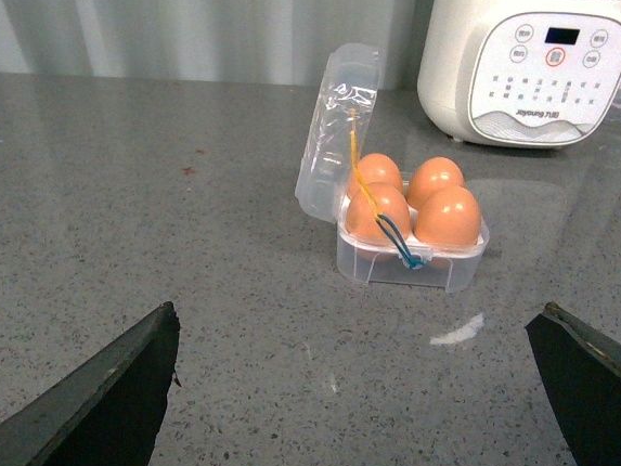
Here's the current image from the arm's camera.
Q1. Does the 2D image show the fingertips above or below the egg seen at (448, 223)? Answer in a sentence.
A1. The fingertips appear below the egg seen at (448, 223) in the 2D image.

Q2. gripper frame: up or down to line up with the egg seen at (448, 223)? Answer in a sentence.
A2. In the end effector's frame, pointing straight at the egg seen at (448, 223) requires the gripper to move down.

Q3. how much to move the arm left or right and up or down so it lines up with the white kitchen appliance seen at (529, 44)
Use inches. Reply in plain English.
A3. Needs 7.8 inches right and 0.6 inches up to point at the white kitchen appliance seen at (529, 44).

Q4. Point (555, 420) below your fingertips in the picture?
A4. Yes.

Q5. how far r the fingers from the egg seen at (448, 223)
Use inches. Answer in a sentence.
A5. Distance is 7.1 inches.

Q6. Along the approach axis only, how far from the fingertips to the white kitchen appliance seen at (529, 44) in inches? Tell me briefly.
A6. Roughly 14.5 inches.

